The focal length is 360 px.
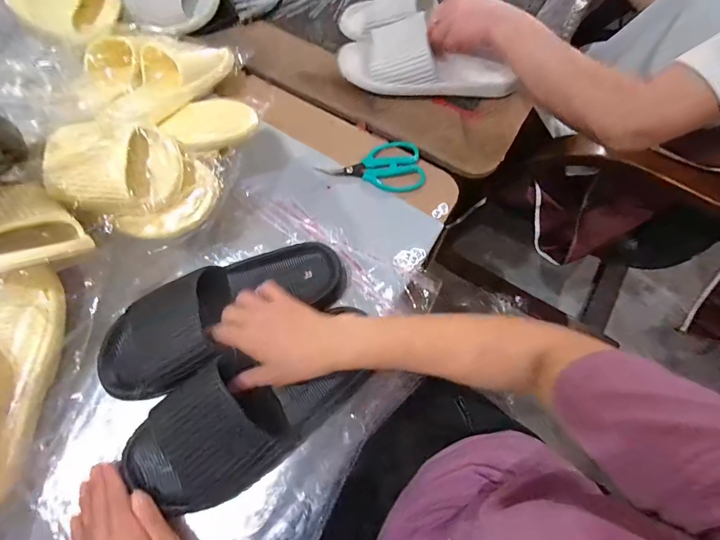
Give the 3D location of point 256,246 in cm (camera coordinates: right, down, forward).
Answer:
(-13.5, -3.1, 46.0)

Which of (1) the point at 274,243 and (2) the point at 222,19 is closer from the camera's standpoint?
(1) the point at 274,243

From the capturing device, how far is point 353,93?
22.50 inches

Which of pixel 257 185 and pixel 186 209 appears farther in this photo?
pixel 257 185

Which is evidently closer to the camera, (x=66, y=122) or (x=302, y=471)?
(x=302, y=471)

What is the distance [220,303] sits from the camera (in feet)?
1.207

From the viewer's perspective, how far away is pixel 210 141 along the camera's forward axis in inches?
17.29

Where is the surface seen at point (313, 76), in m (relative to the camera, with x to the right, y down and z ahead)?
(-0.078, -0.322, 0.584)

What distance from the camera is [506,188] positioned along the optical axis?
1002 millimetres

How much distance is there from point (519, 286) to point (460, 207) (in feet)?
1.198

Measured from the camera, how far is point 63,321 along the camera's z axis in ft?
1.228

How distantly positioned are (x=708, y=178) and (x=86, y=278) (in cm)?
89.7

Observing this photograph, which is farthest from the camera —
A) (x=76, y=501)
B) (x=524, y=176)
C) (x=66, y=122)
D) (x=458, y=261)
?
(x=458, y=261)

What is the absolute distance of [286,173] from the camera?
0.492m

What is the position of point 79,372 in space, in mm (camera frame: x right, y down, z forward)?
(-303, 110, 382)

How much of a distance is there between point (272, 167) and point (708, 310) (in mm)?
953

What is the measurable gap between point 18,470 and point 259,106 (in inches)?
18.80

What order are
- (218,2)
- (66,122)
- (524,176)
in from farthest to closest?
(524,176) > (218,2) > (66,122)

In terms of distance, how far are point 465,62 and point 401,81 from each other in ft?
0.345

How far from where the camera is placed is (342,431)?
376 millimetres

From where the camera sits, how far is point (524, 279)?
1200mm

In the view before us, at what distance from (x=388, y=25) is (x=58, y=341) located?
61.5 cm

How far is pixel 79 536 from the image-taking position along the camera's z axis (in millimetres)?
334
